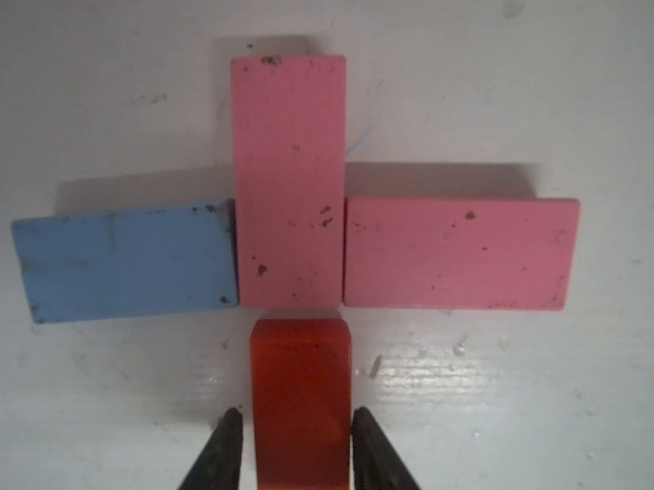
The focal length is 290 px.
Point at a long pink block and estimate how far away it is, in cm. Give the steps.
Location: (289, 93)
Opposite edges: (235, 181), (344, 181)
Size in pixels = 344 - 235 = 109 px
True size ≈ 2.8 cm
Depth = focal length * true size / size in pixels = 290 * 2.8 / 109 = 7.4 cm
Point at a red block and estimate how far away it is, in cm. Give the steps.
Location: (301, 351)
Opposite edges: (254, 420), (350, 420)
Size in pixels = 350 - 254 = 96 px
True size ≈ 2.9 cm
Depth = focal length * true size / size in pixels = 290 * 2.9 / 96 = 8.8 cm
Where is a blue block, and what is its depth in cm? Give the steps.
Location: (124, 264)
Opposite edges: (22, 273), (233, 253)
Size in pixels = sqrt((233 - 22)^2 + (273 - 253)^2) = 212 px
True size ≈ 5.9 cm
Depth = focal length * true size / size in pixels = 290 * 5.9 / 212 = 8.1 cm
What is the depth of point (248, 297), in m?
0.081
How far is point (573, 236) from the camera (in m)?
0.076
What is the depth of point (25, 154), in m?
0.089
